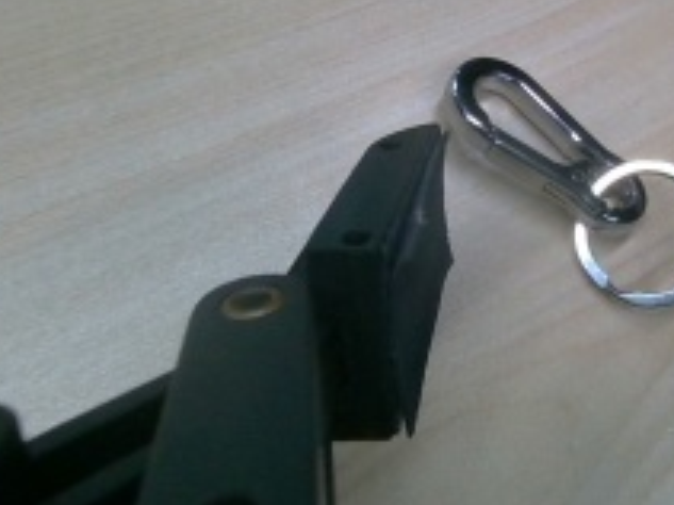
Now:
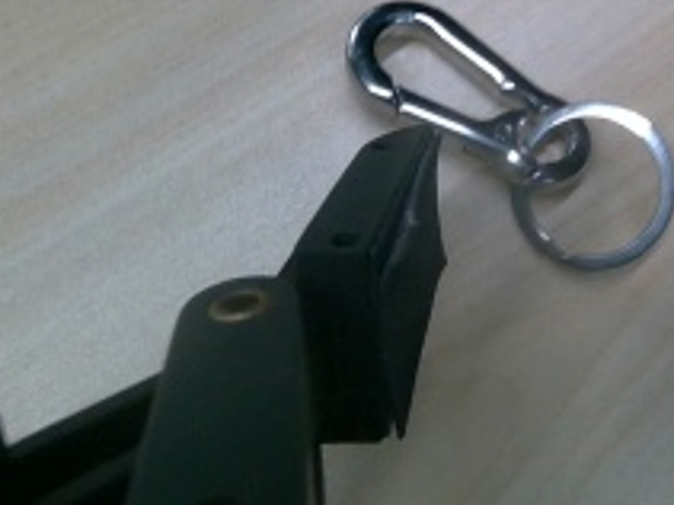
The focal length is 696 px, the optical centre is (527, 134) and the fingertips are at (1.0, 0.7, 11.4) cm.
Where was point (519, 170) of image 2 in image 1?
[589, 211]
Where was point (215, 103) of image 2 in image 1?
[317, 121]
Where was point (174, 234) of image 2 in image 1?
[267, 233]
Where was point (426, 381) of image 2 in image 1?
[491, 401]
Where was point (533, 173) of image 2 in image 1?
[602, 214]
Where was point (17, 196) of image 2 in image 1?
[120, 178]
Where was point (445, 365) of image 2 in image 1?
[509, 388]
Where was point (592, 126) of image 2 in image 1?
[648, 182]
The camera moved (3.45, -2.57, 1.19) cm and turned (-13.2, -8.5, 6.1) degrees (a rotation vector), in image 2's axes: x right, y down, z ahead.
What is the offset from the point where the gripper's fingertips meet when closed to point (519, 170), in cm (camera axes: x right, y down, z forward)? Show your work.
In image 1: (589, 211)
Lens distortion: small
With the camera's turn undone = (589, 211) rotated by (13.2, 8.5, -6.1) degrees = (695, 37)
Shift in x = 695 - 519 = 176 px
Pixels from centre = 695 - 527 = 168 px
Depth = (focal length * move right - pixels from centre * move ahead) / shift = (696 * 3.45 - 168 * 1.19) / 176 = (2401.2 - 199.92) / 176 = 2201.28 / 176 = 12.5 cm
Right of the camera = (x - centre x) * depth / focal length = (519 - 527) * 12.5 / 696 = -0.1 cm
Down from the camera = (y - centre y) * depth / focal length = (170 - 134) * 12.5 / 696 = 0.6 cm
Offset = (right, down, depth) - fingertips = (-0.1, 0.6, 12.5) - (1.0, 0.7, 11.4) = (-1.1, -0.1, 1.1) cm
Would closing now pinch that exact spot? maybe
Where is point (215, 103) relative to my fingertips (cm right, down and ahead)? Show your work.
In image 1: (317, 121)
Lens distortion: small
With the camera's turn undone = (317, 121) rotated by (13.2, 8.5, -6.1) degrees = (413, -23)
Shift in x = 413 - 215 = 198 px
Pixels from centre = 413 - 527 = -114 px
Depth = (focal length * move right - pixels from centre * move ahead) / shift = (696 * 3.45 - (-114) * 1.19) / 198 = (2401.2 - (-135.66)) / 198 = 2536.86 / 198 = 12.8 cm
Right of the camera = (x - centre x) * depth / focal length = (215 - 527) * 12.8 / 696 = -5.7 cm
Down from the camera = (y - centre y) * depth / focal length = (103 - 134) * 12.8 / 696 = -0.6 cm
Offset = (right, down, depth) - fingertips = (-5.7, -0.6, 12.8) - (1.0, 0.7, 11.4) = (-6.7, -1.3, 1.4) cm
Would closing now pinch that exact spot? no
